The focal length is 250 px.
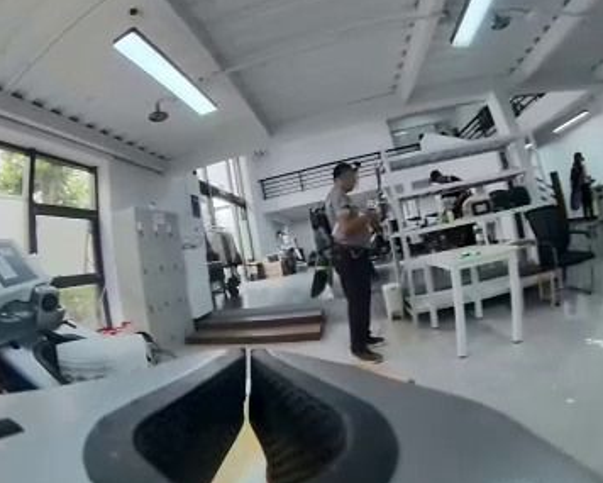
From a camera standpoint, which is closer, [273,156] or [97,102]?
[97,102]

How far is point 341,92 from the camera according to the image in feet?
10.192

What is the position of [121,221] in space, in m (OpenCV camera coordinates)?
(-2.207, -0.238, 2.635)

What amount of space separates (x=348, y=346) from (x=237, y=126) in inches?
125.84

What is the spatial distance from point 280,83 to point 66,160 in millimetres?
2879

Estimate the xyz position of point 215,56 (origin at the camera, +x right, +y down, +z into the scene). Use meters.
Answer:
(-0.686, -1.625, 1.827)

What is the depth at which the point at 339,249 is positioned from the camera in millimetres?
2217

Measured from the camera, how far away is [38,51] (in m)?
1.042

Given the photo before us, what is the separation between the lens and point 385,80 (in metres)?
2.982

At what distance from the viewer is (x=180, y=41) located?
1641mm

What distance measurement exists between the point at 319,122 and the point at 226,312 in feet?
10.461

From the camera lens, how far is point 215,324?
3375 millimetres

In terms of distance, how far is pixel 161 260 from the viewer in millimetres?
2984

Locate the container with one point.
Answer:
(105,349)

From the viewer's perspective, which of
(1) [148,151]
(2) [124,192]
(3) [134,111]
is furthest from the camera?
(1) [148,151]

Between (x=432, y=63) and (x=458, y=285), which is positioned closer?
(x=458, y=285)

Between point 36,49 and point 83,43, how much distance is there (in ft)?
1.390

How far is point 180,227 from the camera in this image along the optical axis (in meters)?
3.517
